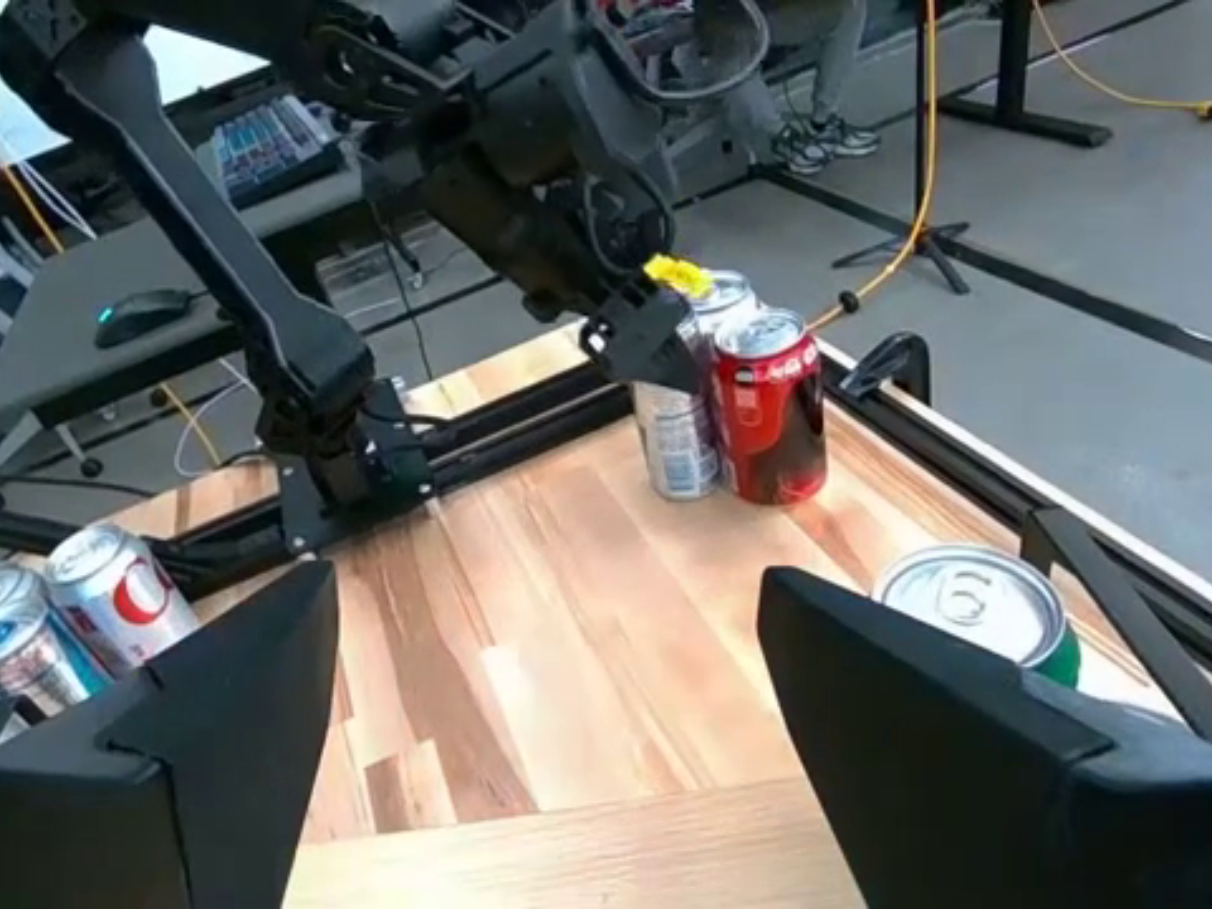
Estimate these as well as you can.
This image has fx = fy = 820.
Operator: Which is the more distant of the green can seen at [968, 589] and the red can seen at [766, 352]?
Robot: The red can
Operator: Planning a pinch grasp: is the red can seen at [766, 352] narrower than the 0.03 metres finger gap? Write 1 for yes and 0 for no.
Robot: 0
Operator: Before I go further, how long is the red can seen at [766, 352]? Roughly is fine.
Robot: Roughly 0.13 metres
